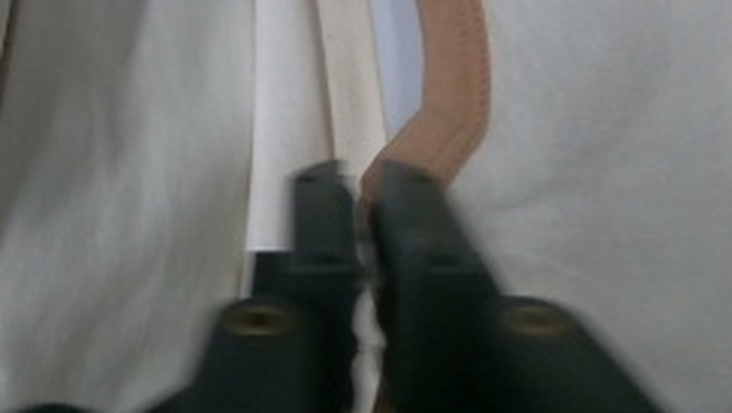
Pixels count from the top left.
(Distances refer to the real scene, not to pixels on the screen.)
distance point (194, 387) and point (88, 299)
~7.2 cm
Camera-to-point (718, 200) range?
~12.3 cm
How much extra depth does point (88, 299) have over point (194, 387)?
~6.1 cm
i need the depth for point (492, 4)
~13.1 cm
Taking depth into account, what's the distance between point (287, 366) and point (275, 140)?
~9.5 cm
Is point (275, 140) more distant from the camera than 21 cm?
Nope
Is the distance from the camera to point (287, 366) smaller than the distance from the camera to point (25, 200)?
Yep
